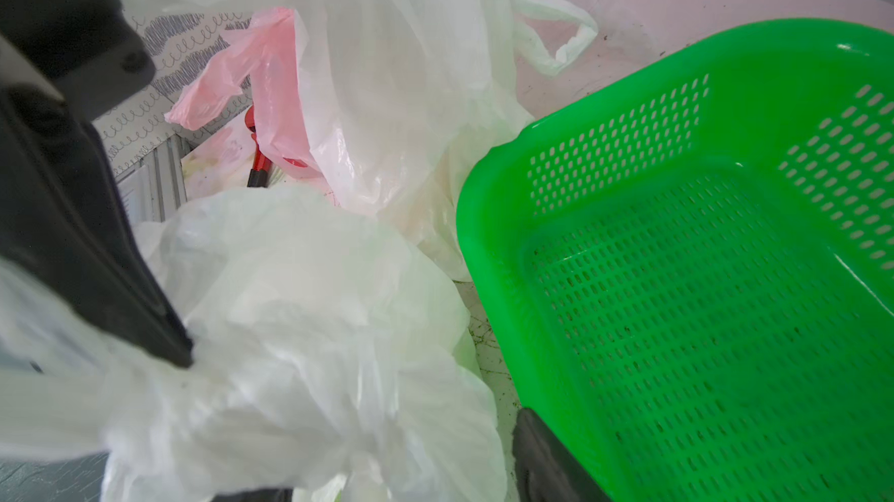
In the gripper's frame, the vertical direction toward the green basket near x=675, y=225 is down.
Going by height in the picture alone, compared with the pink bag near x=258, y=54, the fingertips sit lower.
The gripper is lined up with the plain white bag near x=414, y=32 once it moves 5 mm to the right and 97 mm up.
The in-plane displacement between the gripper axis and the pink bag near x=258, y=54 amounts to 124 mm to the left and 88 mm up.
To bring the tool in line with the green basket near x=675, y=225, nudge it right.
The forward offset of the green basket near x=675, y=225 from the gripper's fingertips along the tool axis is 190 mm.
